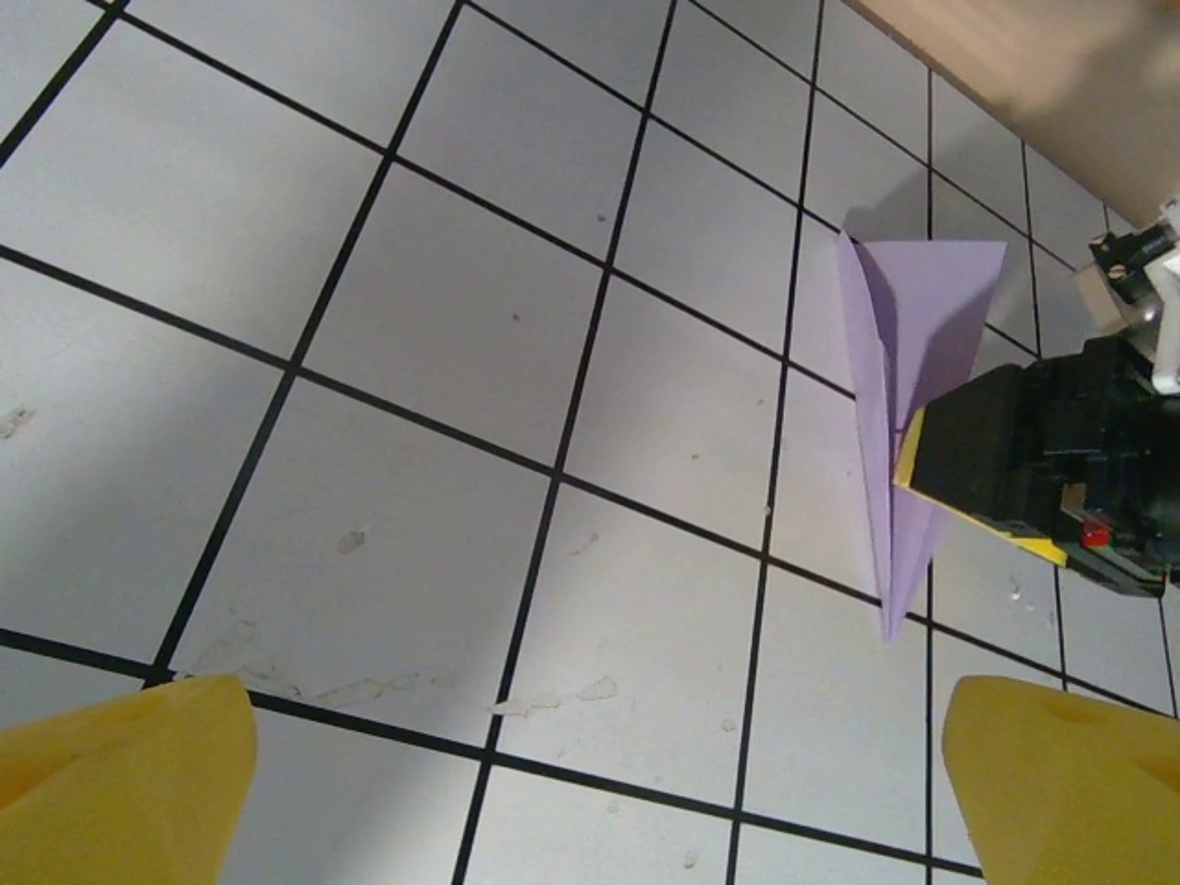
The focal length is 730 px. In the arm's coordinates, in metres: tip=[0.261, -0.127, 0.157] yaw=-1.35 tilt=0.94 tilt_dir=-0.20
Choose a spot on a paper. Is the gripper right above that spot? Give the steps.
Paper: pixel (915, 295)
Spot straight below the gripper: (350, 719)
Gap right in the image ≈ 0.287 m
Gap up in the image ≈ 0.228 m
Image right, in the arm's axes = (cos(yaw), sin(yaw)) = (cos(-1.35), sin(-1.35)) = (0.219, -0.976)
Image up, in the arm's axes = (-sin(yaw), cos(yaw)) = (0.976, 0.219)
Move = gap right × image right + gap up × image up = 0.287 × (0.219, -0.976) + 0.228 × (0.976, 0.219) = (0.285, -0.230) m
New position = tip + move = (0.261, -0.127) + (0.285, -0.230) = (0.546, -0.357) m
Distance to move = √(0.285² + (-0.230)²) = 0.366 m
Lined up (within 0.02 m)? 0.366 ≥ 0.02, so no
